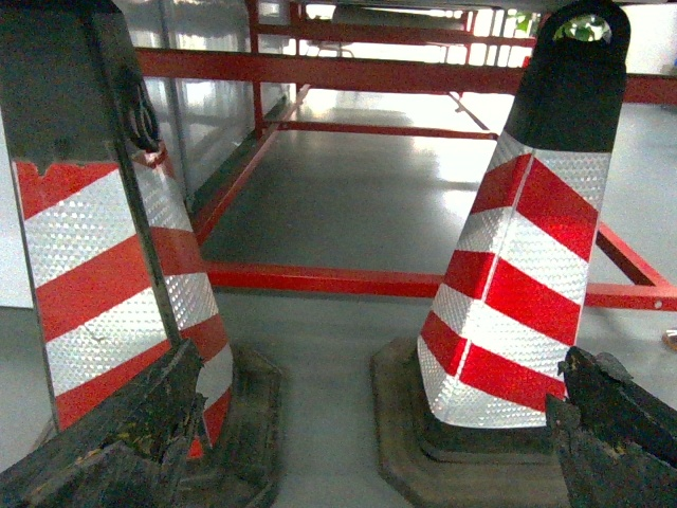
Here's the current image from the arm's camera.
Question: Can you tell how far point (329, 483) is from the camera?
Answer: about 0.66 m

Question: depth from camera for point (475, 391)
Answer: about 0.61 m

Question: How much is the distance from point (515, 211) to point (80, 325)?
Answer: about 0.50 m

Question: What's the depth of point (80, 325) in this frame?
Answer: about 0.46 m

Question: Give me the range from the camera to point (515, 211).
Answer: about 0.51 m

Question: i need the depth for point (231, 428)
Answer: about 0.65 m

